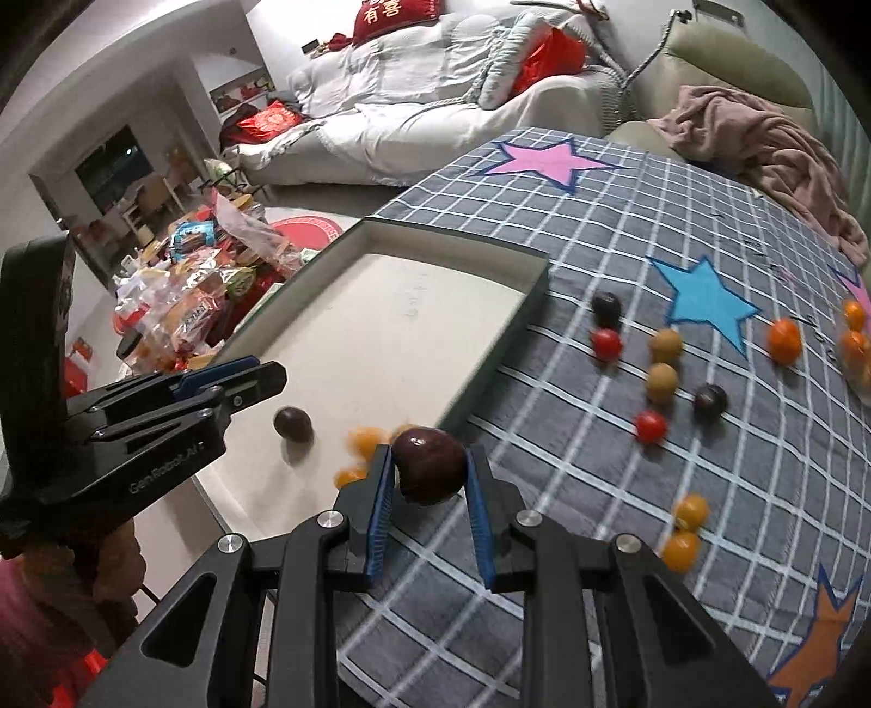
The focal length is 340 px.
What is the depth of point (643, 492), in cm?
15.8
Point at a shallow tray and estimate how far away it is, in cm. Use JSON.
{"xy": [394, 328], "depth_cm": 27.1}
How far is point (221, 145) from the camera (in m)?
1.92
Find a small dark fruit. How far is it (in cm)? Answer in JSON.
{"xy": [428, 456], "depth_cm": 10.5}
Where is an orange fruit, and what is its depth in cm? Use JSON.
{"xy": [679, 554], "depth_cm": 11.8}
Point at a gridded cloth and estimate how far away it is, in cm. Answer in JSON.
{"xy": [409, 657], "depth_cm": 13.4}
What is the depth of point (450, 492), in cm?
10.8
